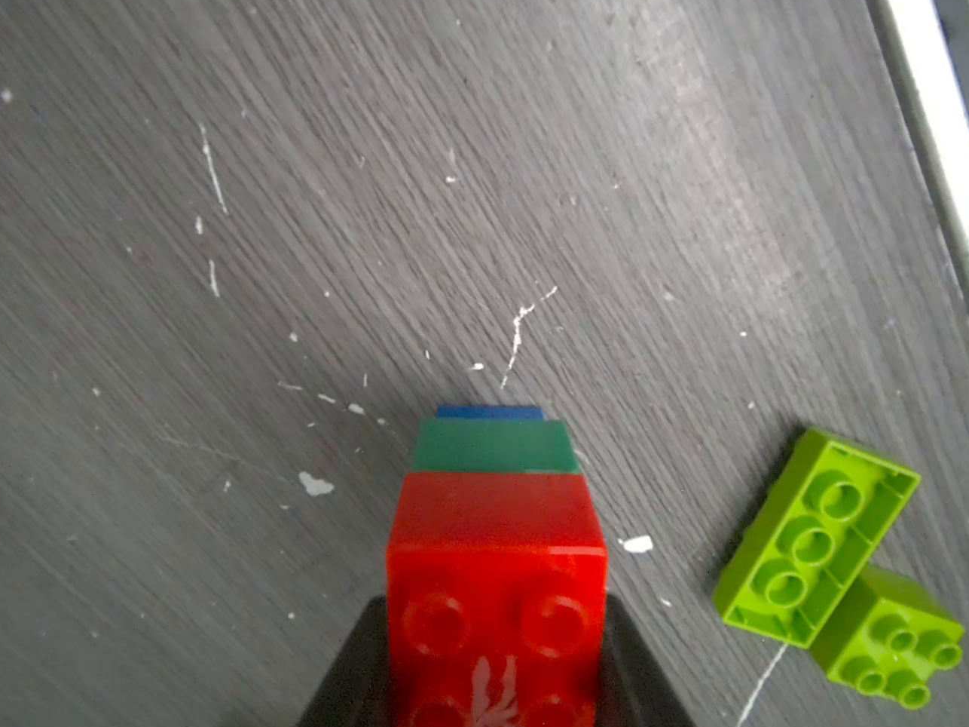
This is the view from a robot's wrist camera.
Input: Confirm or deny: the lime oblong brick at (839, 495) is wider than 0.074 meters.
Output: no
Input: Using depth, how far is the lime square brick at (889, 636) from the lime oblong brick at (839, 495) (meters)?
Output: 0.040 meters
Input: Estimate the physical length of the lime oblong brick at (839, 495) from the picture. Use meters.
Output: 0.064 meters
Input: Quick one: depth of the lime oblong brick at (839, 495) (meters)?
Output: 0.155 meters
